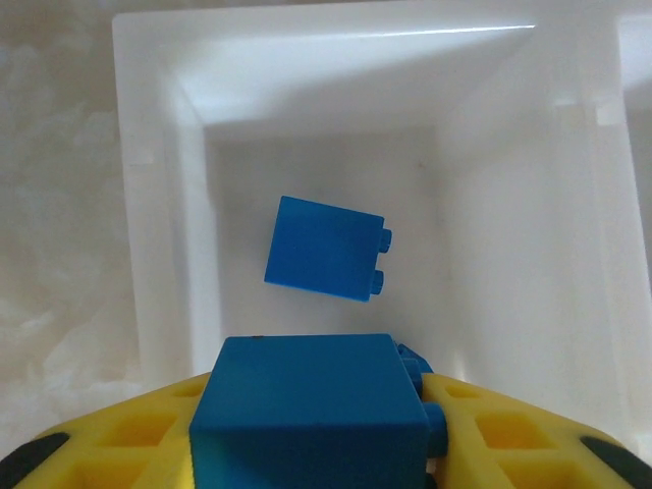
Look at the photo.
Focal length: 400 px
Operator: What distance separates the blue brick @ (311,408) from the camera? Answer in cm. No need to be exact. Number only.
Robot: 7
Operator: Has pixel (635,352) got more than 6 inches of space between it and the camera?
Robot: No.
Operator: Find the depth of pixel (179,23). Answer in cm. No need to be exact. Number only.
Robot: 10
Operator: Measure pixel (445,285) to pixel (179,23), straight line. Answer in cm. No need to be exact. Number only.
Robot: 14
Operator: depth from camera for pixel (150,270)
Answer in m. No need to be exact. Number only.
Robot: 0.10
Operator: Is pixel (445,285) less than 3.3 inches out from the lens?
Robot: No.
